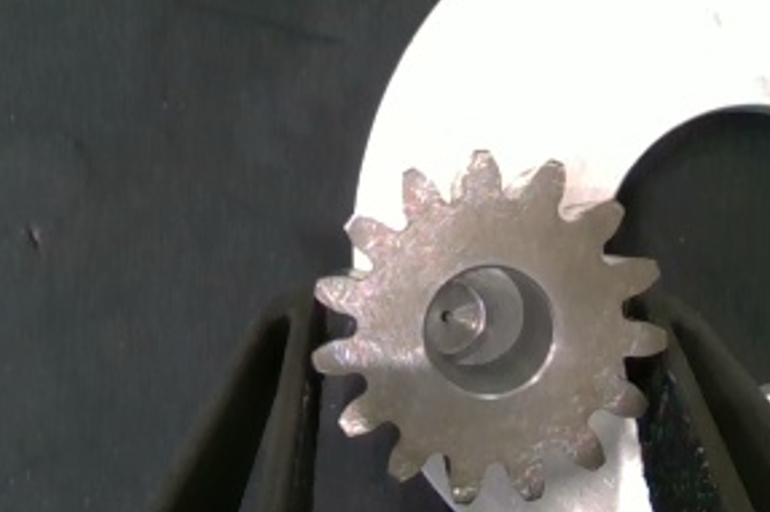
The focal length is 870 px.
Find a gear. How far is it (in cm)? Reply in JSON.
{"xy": [492, 344], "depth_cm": 11.7}
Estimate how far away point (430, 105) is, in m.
0.15
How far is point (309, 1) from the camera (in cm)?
15.2
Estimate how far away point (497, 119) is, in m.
0.15
